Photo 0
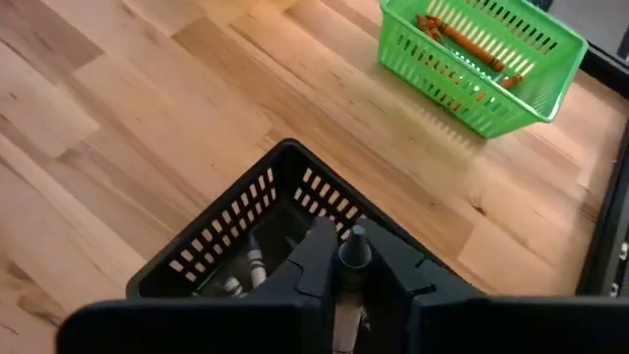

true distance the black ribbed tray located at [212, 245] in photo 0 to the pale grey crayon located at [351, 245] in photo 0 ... 12 cm
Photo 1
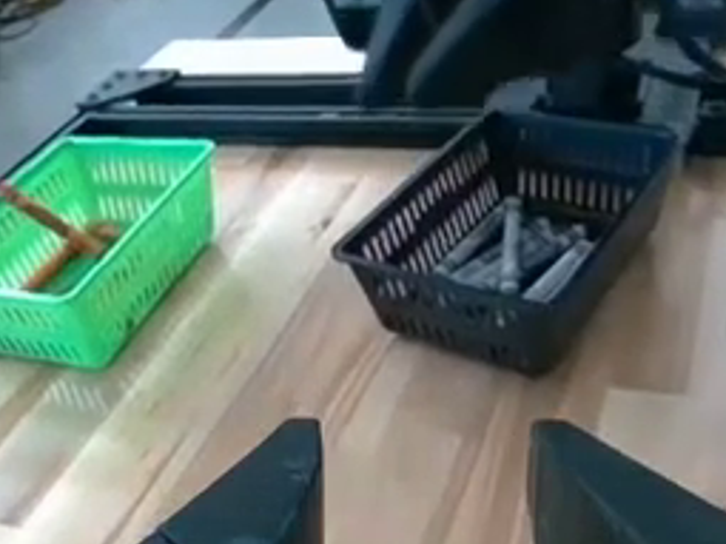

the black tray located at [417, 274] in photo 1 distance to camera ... 40 cm
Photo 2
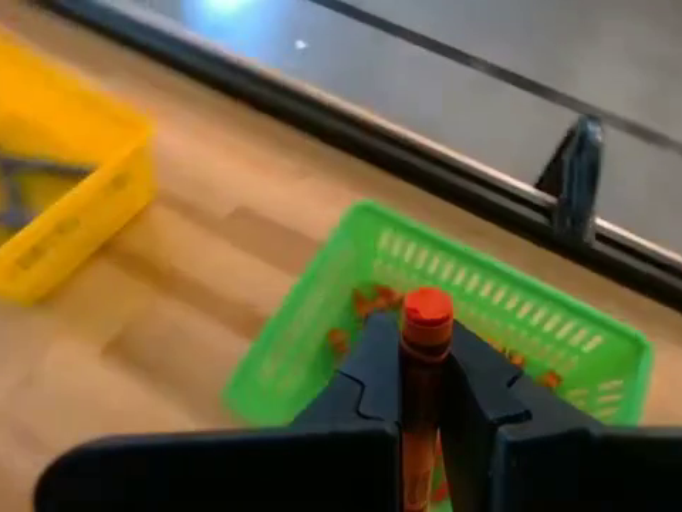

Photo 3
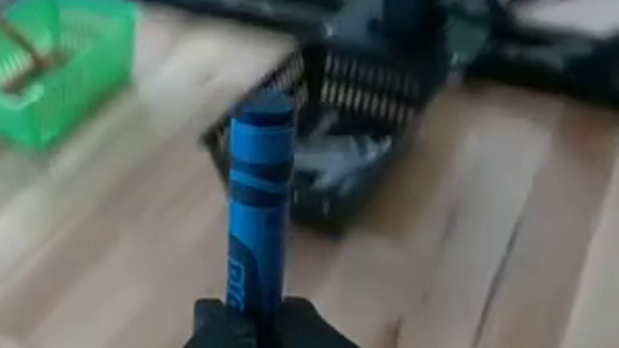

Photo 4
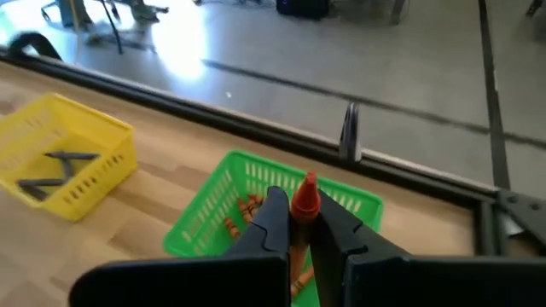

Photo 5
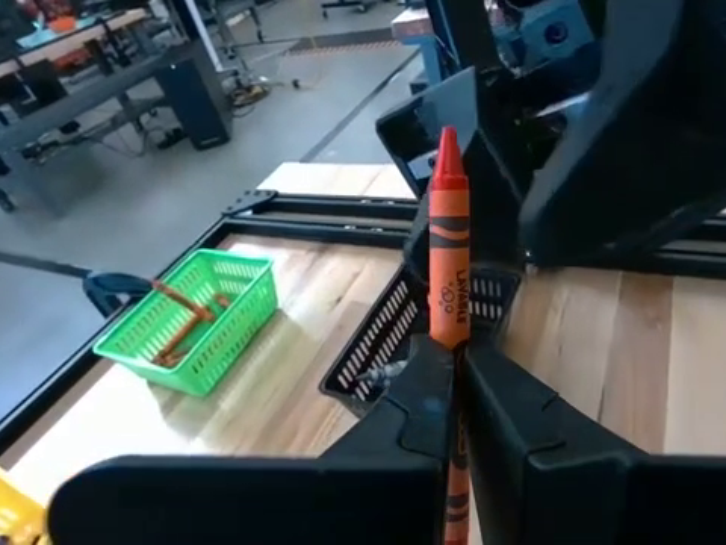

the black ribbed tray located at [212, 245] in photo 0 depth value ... 18 cm
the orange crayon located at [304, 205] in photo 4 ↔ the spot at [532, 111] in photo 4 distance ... 237 cm
